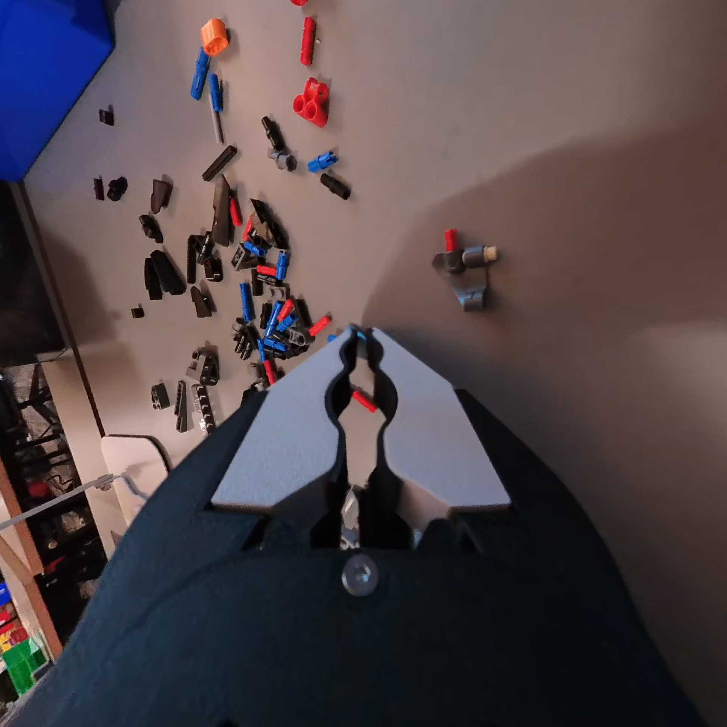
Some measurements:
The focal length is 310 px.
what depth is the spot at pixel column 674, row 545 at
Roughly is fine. 0.11 m.
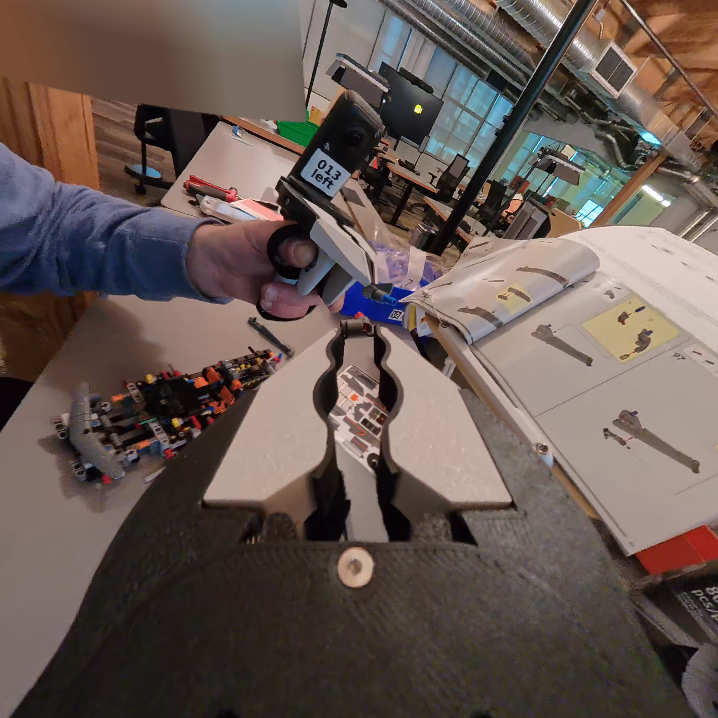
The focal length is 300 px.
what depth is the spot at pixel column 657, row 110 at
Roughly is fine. 4.49 m.
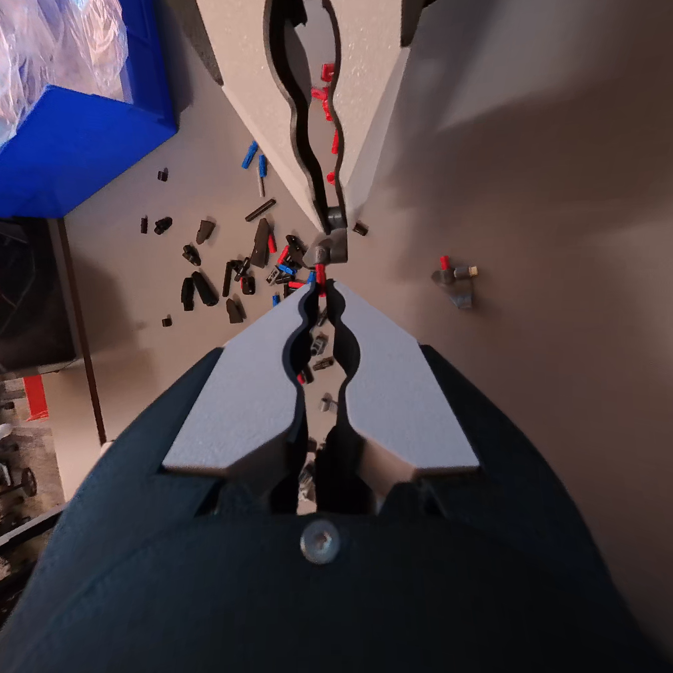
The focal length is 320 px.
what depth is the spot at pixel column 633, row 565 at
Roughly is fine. 0.18 m.
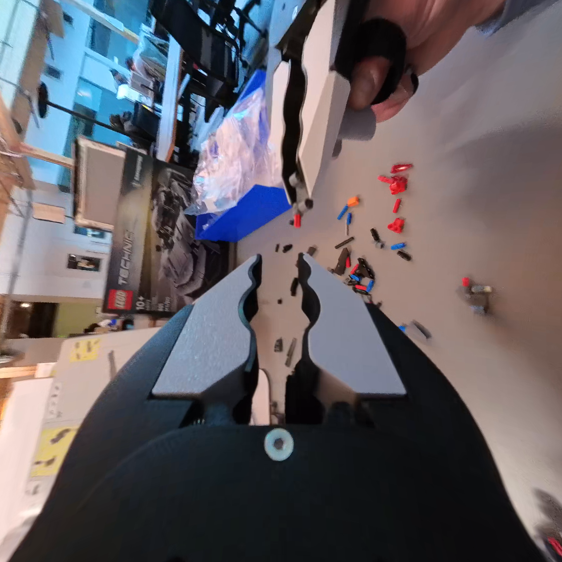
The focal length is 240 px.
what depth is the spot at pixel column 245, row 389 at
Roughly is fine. 0.07 m.
